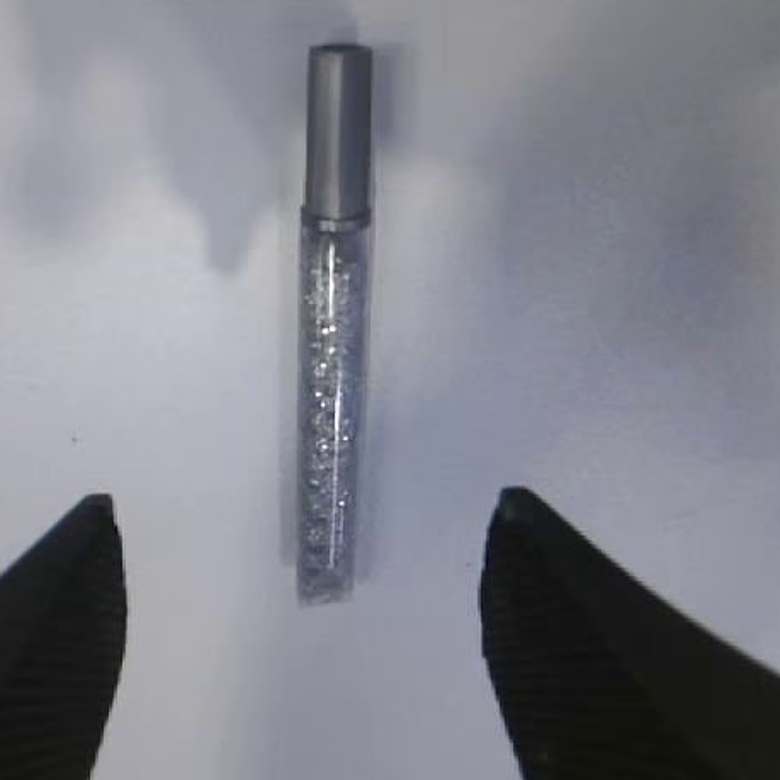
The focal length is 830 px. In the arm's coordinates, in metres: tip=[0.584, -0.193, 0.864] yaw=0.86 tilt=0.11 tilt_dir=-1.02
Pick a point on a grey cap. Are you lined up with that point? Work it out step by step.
Grey cap: at (339, 87)
Where the gripper would land: (302, 325)
Error right in the picture ≈ 0.006 m
Error up in the picture ≈ 0.047 m
Picture right, in the arm's axes = (cos(yaw), sin(yaw)) = (cos(0.86), sin(0.86)) = (0.652, 0.758)
Picture up, in the arm's axes = (-sin(yaw), cos(yaw)) = (-0.758, 0.652)
Move = error right · picture right + error up · picture up = 0.006 · (0.652, 0.758) + 0.047 · (-0.758, 0.652) = (-0.032, 0.035) m
New position = tip + move = (0.584, -0.193) + (-0.032, 0.035) = (0.552, -0.158) m
Distance to move = √((-0.032)² + 0.035²) = 0.047 m
Lined up (within 0.02 m)? 0.047 ≥ 0.02, so no
